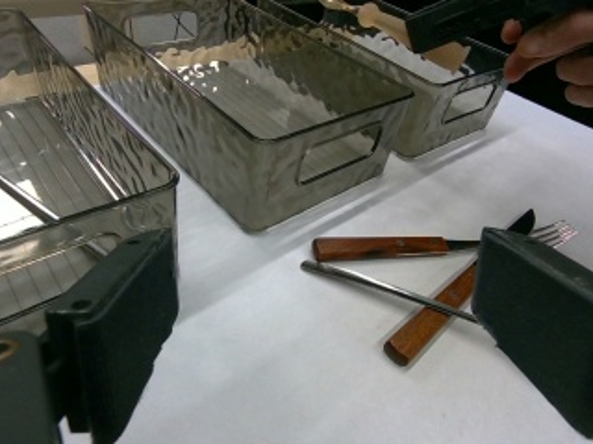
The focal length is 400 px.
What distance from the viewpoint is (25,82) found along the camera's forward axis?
13.74 inches

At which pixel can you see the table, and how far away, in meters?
(273, 369), 0.211 meters

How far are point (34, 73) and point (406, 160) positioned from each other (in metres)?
0.343

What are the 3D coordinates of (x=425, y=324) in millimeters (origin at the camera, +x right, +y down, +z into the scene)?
(75, 60, 234)

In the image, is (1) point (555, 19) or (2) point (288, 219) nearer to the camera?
(1) point (555, 19)

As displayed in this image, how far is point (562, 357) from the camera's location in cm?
7.3

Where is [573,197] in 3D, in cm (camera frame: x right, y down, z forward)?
(26.2, -2.4, 37.9)

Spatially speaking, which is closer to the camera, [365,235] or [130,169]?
[130,169]

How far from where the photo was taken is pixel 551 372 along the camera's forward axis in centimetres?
7.5

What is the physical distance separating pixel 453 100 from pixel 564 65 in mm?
111

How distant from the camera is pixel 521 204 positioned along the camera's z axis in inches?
14.05

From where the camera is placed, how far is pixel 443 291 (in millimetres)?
255

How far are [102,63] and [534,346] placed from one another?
1.348ft

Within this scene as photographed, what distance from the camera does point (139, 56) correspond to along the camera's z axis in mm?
302

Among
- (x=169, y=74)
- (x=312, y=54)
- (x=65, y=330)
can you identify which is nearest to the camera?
(x=65, y=330)

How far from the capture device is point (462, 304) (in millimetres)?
253

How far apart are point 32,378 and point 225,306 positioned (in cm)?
18.4

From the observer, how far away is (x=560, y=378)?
0.073 m
